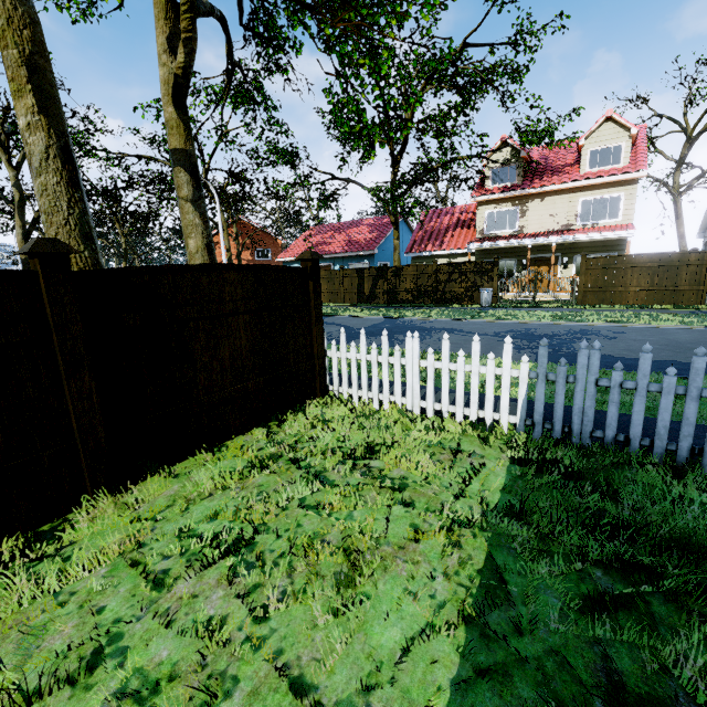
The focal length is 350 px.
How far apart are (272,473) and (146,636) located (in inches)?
66.1

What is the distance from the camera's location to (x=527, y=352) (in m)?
9.03

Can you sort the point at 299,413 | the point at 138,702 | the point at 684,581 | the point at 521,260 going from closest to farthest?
the point at 138,702 → the point at 684,581 → the point at 299,413 → the point at 521,260

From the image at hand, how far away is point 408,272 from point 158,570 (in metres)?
20.8

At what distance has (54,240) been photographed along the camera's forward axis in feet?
8.98

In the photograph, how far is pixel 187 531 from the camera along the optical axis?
2746 mm

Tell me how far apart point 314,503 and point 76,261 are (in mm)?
4119

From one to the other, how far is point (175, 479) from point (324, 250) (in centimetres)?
2848

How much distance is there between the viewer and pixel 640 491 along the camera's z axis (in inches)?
116

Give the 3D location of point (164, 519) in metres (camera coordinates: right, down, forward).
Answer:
(-1.55, 1.36, 2.90)

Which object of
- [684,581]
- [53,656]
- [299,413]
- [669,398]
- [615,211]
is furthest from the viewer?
[615,211]

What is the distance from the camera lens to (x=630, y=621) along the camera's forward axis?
71.6 inches

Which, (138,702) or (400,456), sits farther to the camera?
(400,456)

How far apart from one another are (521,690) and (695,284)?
63.5 ft

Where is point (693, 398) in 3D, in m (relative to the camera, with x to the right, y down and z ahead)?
(3.18, 0.42, 3.31)

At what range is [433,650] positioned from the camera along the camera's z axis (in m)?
1.81

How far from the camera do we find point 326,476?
11.3 ft

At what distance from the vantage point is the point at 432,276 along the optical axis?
20891 mm

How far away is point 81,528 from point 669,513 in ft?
14.7

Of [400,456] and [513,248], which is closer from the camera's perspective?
[400,456]

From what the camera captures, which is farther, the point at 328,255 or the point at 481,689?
the point at 328,255

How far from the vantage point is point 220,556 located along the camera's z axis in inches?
96.6

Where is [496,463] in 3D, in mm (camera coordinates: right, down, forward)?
(1478, 1136, 3652)
